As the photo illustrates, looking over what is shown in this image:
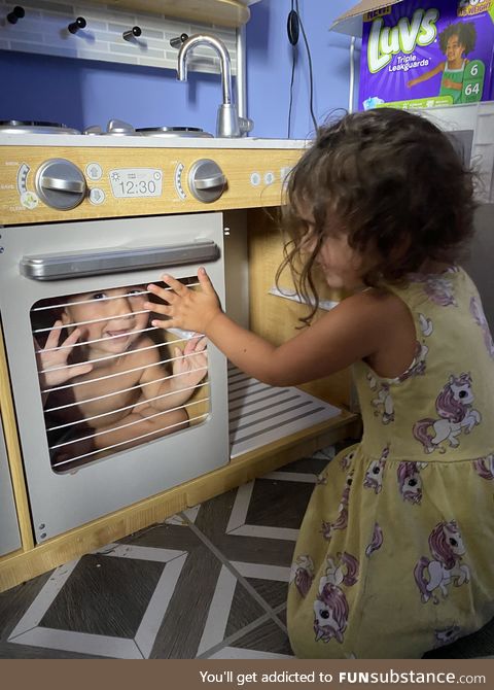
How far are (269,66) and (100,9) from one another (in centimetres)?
49

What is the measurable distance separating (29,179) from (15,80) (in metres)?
0.57

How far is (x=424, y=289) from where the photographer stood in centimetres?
66

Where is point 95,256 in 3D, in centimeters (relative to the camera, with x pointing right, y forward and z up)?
(-21, 71, 12)

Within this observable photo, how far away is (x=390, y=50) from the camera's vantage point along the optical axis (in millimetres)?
1300

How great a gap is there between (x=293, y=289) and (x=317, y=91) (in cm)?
67

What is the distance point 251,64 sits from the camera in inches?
55.0

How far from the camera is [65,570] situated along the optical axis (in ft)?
2.75

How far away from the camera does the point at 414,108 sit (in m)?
1.22

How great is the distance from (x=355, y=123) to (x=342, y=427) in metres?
0.74

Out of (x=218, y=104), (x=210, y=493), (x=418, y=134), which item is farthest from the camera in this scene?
(x=218, y=104)

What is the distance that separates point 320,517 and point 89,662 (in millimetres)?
379

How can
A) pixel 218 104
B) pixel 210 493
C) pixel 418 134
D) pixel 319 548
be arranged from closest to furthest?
pixel 418 134
pixel 319 548
pixel 210 493
pixel 218 104

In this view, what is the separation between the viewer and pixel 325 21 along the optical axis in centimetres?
151

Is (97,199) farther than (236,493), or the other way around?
(236,493)

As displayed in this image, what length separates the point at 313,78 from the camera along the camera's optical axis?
5.00ft

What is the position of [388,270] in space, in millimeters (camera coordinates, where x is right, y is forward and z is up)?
(172, 634, 91)

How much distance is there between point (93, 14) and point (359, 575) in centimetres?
118

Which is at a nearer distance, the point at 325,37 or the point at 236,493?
the point at 236,493

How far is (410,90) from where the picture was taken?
1267 mm

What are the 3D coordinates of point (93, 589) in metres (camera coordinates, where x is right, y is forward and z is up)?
(-0.24, 0.80, -0.38)

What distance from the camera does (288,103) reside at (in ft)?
4.92
